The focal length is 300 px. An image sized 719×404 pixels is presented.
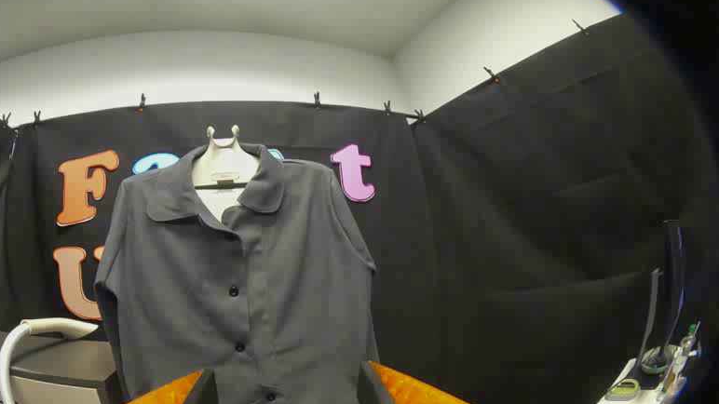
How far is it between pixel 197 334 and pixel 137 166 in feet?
3.220

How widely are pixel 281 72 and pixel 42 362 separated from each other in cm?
213.2

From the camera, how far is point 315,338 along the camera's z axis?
42.1 centimetres

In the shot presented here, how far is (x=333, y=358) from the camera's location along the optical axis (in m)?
0.411

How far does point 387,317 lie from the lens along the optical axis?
44.24 inches

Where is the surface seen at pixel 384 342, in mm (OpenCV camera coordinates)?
(124, 620, 1086)

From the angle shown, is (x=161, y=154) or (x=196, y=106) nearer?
(x=161, y=154)

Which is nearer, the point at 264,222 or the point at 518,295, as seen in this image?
the point at 264,222

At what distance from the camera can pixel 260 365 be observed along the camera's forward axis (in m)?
0.368

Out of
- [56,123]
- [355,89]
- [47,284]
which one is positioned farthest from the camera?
[355,89]

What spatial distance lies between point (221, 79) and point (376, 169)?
1.178 m

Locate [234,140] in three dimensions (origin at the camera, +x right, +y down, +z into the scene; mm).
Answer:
(-232, -144, 543)

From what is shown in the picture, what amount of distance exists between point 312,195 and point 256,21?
2237 mm

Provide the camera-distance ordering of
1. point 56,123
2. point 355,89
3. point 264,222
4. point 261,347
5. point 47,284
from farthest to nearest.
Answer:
point 355,89
point 56,123
point 47,284
point 264,222
point 261,347

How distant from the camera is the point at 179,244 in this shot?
1.336 ft

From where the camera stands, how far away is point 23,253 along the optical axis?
2.098ft

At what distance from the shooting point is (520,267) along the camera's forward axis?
102.1 cm

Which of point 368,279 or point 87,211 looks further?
point 87,211

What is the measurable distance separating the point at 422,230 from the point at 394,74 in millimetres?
1820

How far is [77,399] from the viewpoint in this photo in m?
0.206

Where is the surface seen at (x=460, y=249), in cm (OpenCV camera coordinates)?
(43.5, 21.3, 123.3)

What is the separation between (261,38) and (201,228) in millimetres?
2160

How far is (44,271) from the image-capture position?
70.0 cm
